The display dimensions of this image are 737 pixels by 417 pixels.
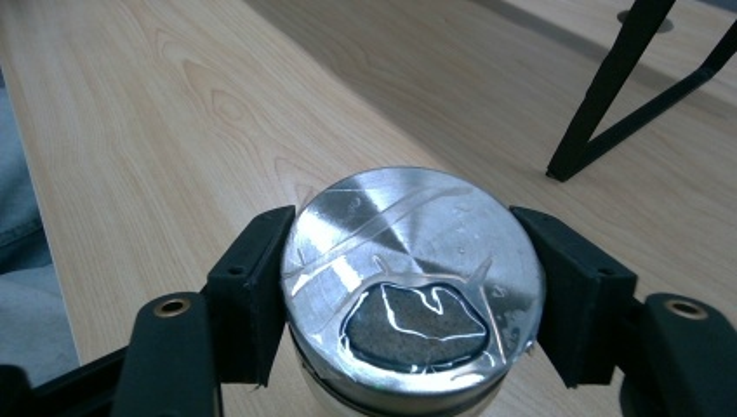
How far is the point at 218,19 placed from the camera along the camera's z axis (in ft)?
1.396

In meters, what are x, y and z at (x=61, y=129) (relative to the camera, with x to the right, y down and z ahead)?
(-0.253, -0.065, 0.309)

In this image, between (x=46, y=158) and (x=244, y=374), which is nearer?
(x=244, y=374)

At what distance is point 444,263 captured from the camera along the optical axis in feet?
0.261

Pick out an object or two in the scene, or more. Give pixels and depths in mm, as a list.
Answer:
- jar [414,252]: 81 mm

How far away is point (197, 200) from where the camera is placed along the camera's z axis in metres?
0.265

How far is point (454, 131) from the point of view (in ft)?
1.027

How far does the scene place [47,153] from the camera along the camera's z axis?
0.292 metres

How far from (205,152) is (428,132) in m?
0.178

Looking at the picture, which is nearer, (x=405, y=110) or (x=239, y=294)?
(x=239, y=294)

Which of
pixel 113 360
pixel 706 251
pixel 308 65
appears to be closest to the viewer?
pixel 113 360

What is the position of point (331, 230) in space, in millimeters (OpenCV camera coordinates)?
(-8, 5, 85)

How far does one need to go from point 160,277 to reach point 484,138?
25.5 cm

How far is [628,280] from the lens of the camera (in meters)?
0.069

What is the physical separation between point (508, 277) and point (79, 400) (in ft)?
0.264

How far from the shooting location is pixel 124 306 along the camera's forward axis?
0.714 ft

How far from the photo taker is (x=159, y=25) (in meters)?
0.416

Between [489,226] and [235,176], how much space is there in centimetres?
23.3
